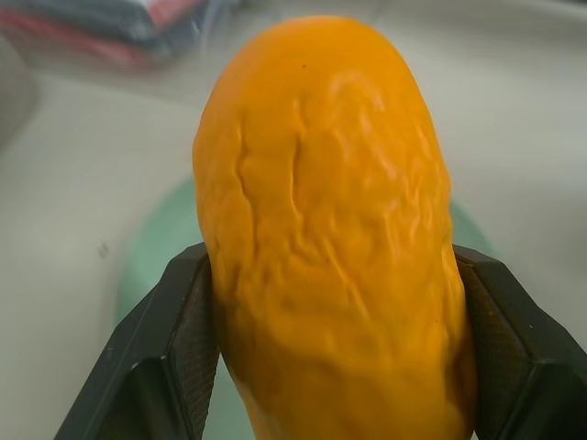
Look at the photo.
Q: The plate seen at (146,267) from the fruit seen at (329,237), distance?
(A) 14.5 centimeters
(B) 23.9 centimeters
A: (A)
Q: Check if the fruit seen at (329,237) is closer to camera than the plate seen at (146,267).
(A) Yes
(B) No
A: (A)
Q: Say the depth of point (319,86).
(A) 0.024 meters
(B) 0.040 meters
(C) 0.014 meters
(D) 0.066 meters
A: (D)
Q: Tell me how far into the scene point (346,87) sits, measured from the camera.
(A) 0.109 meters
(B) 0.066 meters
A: (B)
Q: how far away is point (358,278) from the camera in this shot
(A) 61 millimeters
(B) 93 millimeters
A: (A)
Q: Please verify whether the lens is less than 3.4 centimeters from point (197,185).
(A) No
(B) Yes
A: (A)
